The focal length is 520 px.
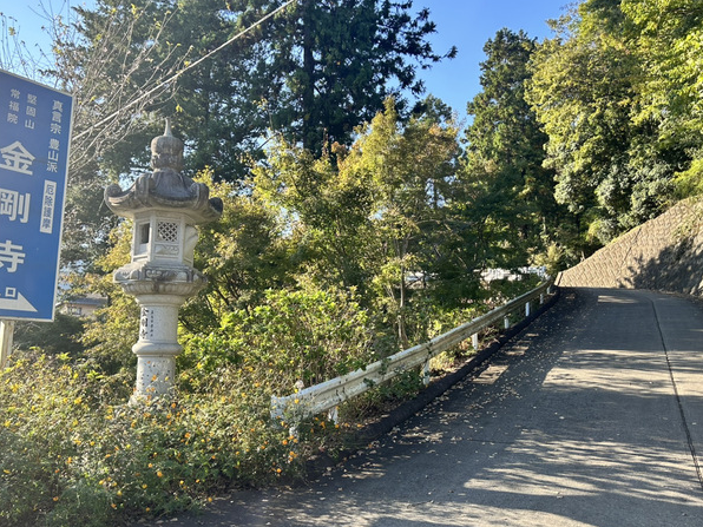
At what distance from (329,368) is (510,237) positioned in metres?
7.83

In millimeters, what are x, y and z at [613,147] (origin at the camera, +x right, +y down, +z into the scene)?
(13515, -5954, 27533)

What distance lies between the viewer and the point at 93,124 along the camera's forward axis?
24.8 ft

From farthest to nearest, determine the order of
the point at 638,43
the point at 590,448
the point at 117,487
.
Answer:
the point at 638,43 > the point at 590,448 > the point at 117,487

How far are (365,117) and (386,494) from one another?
2056 cm

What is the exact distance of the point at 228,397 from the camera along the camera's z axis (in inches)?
201

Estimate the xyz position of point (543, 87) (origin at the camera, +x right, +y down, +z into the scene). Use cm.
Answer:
(921, -846, 2563)

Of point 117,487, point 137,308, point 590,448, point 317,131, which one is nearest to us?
point 117,487

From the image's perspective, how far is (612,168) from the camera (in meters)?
28.8

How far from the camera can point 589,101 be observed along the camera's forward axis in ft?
80.9

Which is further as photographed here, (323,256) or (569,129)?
(569,129)

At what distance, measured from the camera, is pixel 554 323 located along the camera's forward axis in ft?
48.4

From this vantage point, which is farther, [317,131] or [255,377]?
[317,131]

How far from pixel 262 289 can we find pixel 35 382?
277 inches

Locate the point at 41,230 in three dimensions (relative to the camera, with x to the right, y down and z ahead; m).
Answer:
(-3.03, -0.32, 4.95)

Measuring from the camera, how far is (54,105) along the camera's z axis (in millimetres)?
5195

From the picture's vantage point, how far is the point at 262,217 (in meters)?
12.5

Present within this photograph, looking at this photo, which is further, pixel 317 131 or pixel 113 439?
pixel 317 131

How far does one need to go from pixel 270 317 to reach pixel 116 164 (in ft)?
54.9

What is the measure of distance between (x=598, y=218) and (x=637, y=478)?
105ft

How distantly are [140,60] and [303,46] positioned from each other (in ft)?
57.1

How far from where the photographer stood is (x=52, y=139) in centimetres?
513

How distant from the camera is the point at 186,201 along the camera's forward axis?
18.4 ft
